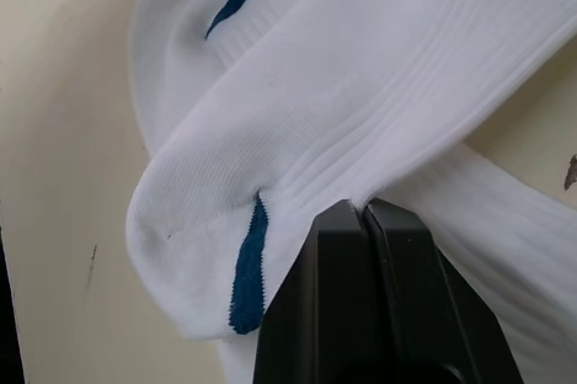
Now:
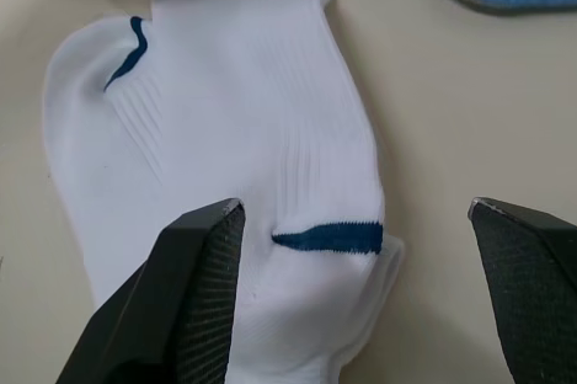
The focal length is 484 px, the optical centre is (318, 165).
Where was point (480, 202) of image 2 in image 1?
on the gripper
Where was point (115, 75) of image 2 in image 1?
[217, 19]
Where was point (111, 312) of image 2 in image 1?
on the gripper
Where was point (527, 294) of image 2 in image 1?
on the gripper
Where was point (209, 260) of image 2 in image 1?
on the gripper
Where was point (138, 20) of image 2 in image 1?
out of view
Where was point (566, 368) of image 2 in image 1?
on the gripper
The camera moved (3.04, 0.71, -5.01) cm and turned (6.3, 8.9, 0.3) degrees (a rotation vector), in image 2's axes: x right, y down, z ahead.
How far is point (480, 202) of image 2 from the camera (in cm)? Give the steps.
In image 1: it moves with the camera, so can't triangulate
Depth: about 10.4 cm
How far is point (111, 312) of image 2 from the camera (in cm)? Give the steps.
In image 1: it moves with the camera, so can't triangulate
Depth: about 6.5 cm
